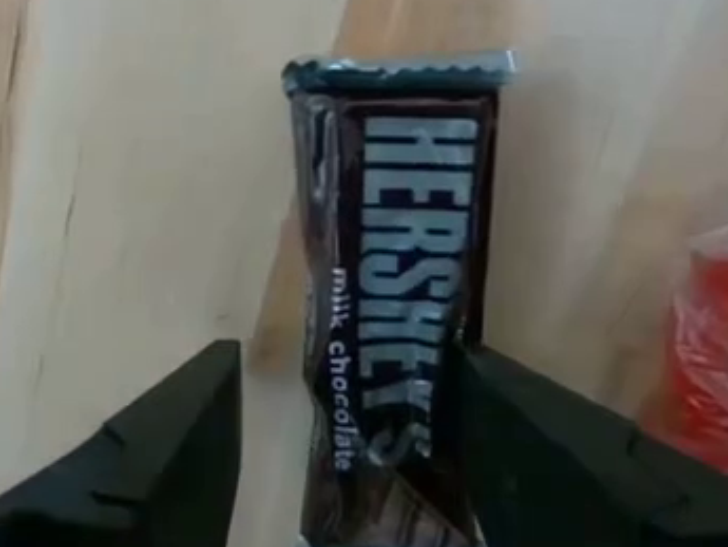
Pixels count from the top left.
**What's the depth to the chocolate bar at (393, 322), in centimetres? Return JSON.**
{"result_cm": 9.6}

**How far is the chocolate bar at (393, 322) from point (404, 100), in centimetres? Return JSON.**
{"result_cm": 3.0}

**What's the depth to point (1, 172), in centimetres? Return JSON.**
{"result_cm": 10.2}

